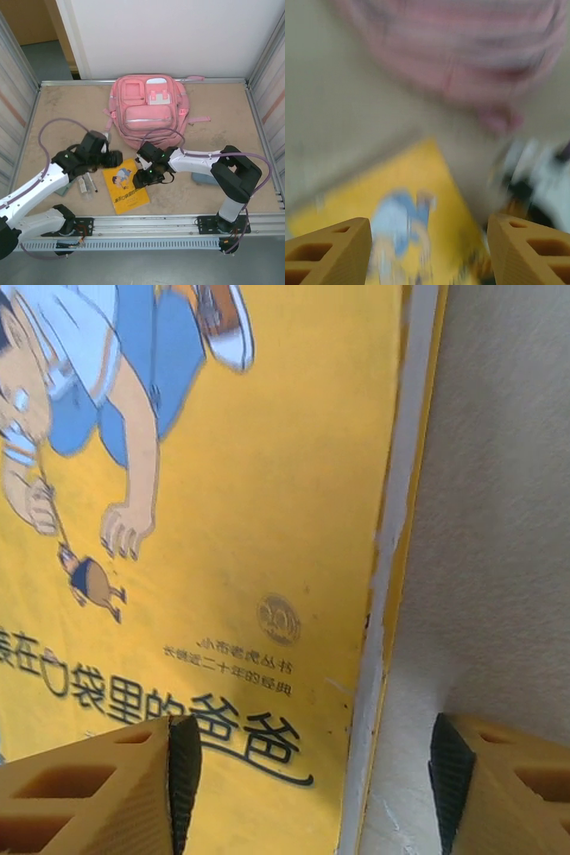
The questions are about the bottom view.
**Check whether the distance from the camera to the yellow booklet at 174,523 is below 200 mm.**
yes

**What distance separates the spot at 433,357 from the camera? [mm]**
around 69 mm

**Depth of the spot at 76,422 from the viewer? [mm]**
around 94 mm

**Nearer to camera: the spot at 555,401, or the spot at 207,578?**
the spot at 555,401

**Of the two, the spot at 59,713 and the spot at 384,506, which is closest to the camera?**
the spot at 384,506

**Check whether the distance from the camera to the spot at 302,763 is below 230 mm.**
yes

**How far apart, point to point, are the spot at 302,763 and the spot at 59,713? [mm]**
around 84 mm

